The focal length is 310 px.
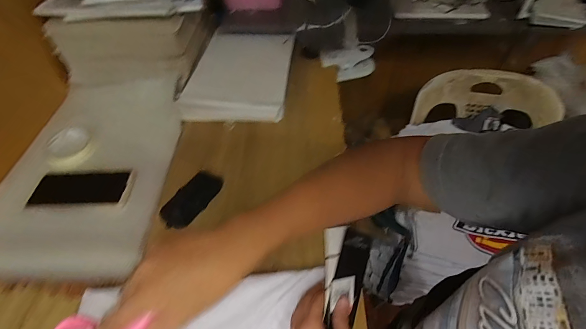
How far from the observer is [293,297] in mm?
400

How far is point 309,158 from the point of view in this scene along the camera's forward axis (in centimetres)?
60.0

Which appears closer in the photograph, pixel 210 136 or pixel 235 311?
pixel 235 311

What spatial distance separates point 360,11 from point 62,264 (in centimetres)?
75.2

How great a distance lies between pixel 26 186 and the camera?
0.529 m

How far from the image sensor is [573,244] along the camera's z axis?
179mm

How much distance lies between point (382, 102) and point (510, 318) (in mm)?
1031

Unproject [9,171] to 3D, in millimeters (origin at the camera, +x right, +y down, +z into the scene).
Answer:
(-515, 13, 563)

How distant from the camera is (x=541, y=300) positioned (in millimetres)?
182

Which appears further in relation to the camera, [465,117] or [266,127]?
[465,117]

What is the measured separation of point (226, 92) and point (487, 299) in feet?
1.903

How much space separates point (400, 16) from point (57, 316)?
2.912ft

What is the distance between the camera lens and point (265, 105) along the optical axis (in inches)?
25.00

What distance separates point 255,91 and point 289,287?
0.417 meters

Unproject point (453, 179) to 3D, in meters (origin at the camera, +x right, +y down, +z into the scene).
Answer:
(0.132, 0.013, 0.255)

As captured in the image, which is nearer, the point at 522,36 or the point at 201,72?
the point at 201,72

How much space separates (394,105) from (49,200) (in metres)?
1.050

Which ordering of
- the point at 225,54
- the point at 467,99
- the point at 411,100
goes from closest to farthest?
the point at 225,54 → the point at 467,99 → the point at 411,100

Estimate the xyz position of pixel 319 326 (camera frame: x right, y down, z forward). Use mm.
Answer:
(27, 165, 316)

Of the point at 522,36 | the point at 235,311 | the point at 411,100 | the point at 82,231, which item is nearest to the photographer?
the point at 235,311

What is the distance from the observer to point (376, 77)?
106.2cm

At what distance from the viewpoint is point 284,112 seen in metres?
0.634

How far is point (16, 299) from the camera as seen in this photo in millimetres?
422
